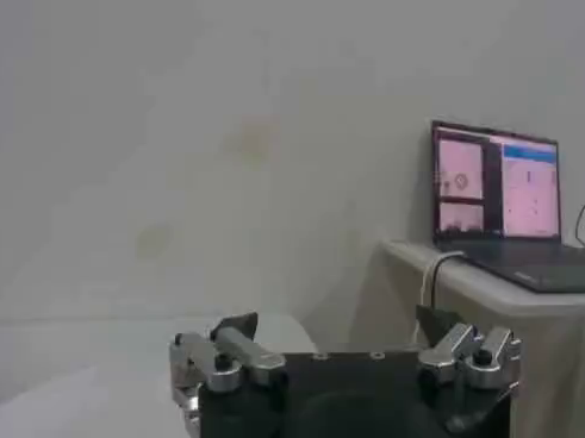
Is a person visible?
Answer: No, nobody is in view.
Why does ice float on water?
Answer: Ice is less dense than liquid water because its molecules spread out as it freezes.
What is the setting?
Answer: It's an indoor space with a plain off-white wall and pale, table-like surfaces.
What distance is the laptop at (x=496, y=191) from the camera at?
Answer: 81.2 centimeters
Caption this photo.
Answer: A robot gripper faces a pale, stained wall, with an open laptop off to the right.
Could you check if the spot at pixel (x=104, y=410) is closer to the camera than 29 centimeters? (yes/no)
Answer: no
